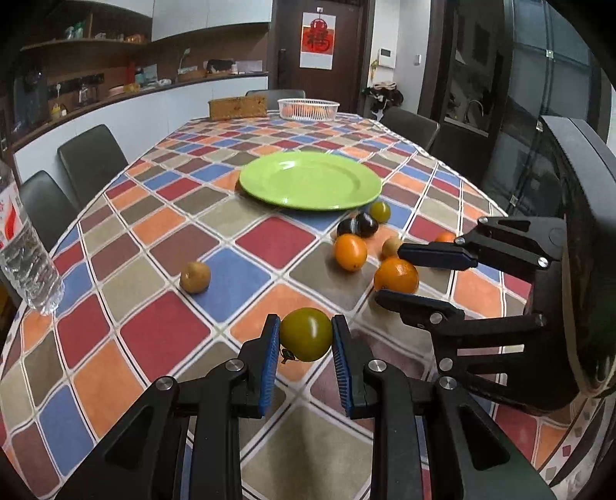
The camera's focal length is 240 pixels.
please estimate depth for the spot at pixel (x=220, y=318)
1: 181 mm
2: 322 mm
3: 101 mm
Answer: 1
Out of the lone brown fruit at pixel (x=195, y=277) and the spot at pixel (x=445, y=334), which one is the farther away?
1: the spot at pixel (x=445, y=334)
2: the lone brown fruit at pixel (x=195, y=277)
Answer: 2
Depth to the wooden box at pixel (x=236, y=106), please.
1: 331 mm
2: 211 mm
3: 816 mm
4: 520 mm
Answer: 3
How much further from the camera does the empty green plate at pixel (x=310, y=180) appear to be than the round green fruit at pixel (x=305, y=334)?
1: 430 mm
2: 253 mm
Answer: 2
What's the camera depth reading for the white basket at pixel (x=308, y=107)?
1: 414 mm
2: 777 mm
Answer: 2
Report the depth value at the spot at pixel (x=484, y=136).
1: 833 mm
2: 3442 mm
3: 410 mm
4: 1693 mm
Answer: 4
